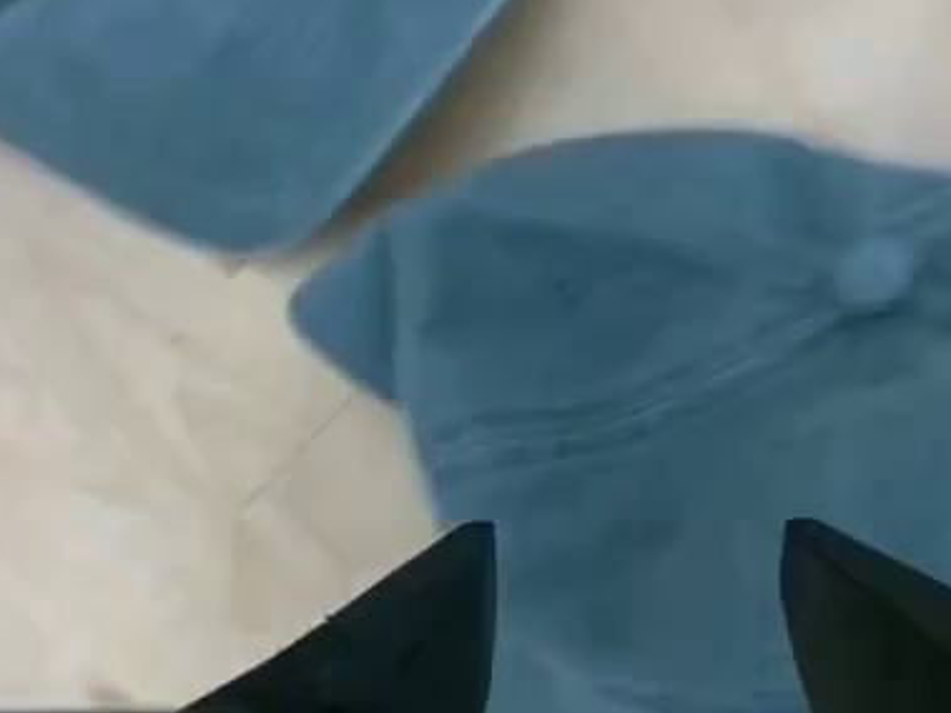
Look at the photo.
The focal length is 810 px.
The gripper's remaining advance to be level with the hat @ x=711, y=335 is 10.0 centimeters.
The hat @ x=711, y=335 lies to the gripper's right.
